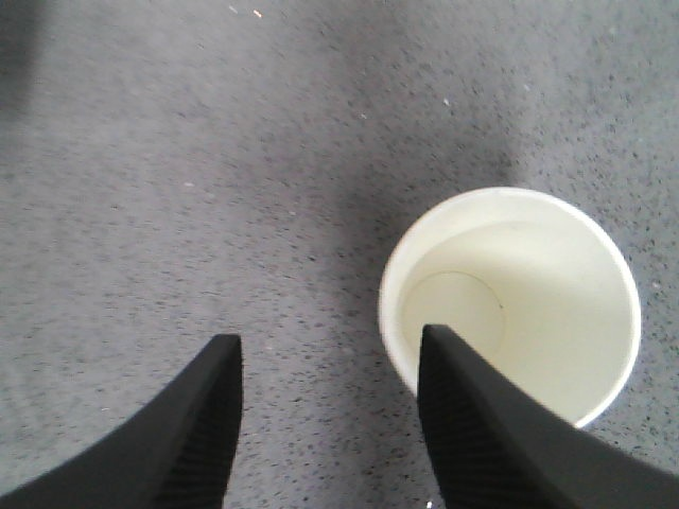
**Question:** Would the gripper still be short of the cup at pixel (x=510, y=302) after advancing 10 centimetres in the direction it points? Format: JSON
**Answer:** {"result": true}

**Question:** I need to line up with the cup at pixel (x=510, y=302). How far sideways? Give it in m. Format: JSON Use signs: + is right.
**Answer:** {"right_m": 0.096}

